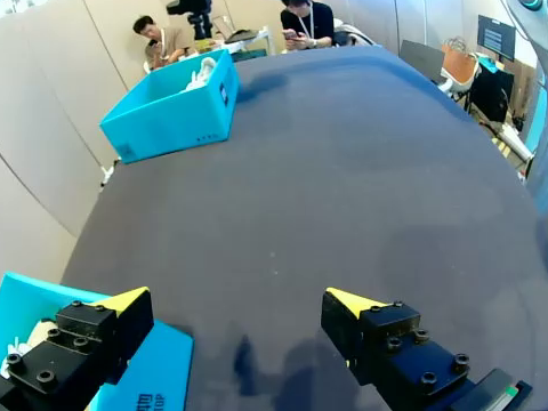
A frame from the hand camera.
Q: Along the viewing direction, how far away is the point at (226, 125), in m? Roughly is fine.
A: The point at (226, 125) sits about 0.53 metres away.
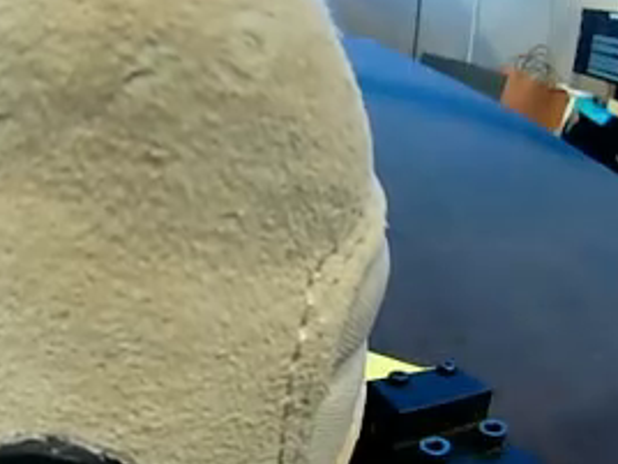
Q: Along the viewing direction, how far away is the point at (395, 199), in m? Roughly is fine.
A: The point at (395, 199) sits about 0.29 metres away.
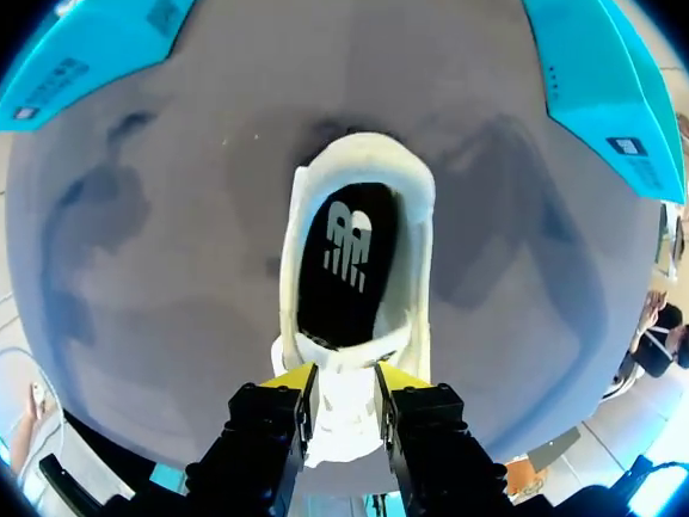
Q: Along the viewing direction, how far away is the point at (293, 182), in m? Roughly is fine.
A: The point at (293, 182) sits about 0.19 metres away.
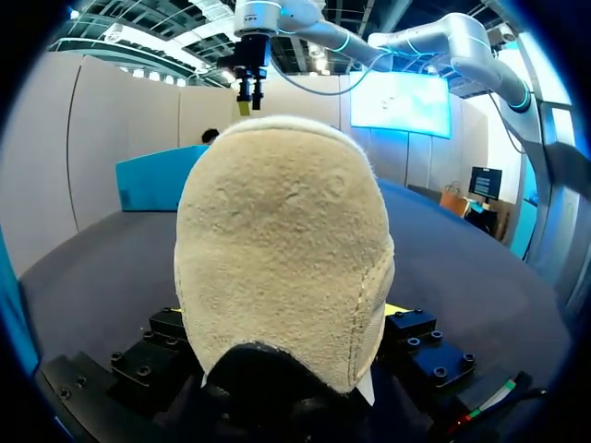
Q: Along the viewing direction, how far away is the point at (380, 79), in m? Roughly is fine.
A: The point at (380, 79) sits about 1.41 metres away.
